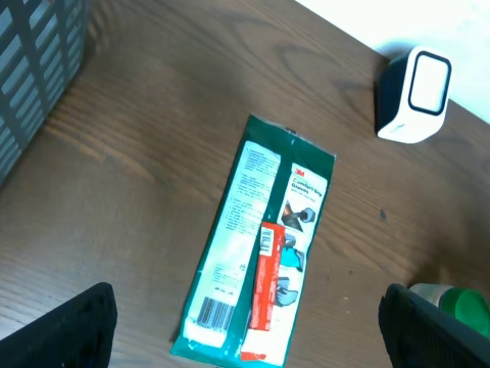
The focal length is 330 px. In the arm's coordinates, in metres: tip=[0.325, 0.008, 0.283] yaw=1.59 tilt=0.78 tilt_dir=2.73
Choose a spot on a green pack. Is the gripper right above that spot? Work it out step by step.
Green pack: at (280, 174)
Spot straight below the gripper: (139, 273)
Gap right in the picture ≈ 0.163 m
Gap up in the picture ≈ 0.125 m
Picture right, in the arm's axes = (cos(yaw), sin(yaw)) = (cos(1.59), sin(1.59)) = (-0.019, 1.000)
Picture up, in the arm's axes = (-sin(yaw), cos(yaw)) = (-1.000, -0.019)
Move = gap right * picture right + gap up * picture up = 0.163 * (-0.019, 1.000) + 0.125 * (-1.000, -0.019) = (-0.128, 0.161) m
Goal = tip + move = (0.325, 0.008) + (-0.128, 0.161) = (0.197, 0.169) m
Distance to move = sqrt((-0.128)^2 + 0.161^2) = 0.206 m
Lined up (within 0.02 m)? 0.206 >= 0.02, so no
